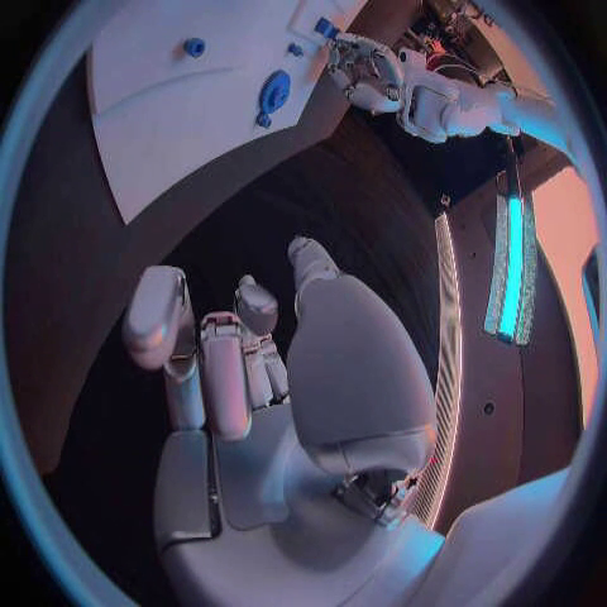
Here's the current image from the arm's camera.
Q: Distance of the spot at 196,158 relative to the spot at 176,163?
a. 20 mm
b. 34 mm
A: b. 34 mm
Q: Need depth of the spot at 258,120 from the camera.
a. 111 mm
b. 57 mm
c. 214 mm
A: c. 214 mm
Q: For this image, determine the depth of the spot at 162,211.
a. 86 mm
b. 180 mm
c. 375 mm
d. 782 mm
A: b. 180 mm
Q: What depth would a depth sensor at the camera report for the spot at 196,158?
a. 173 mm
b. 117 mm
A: a. 173 mm
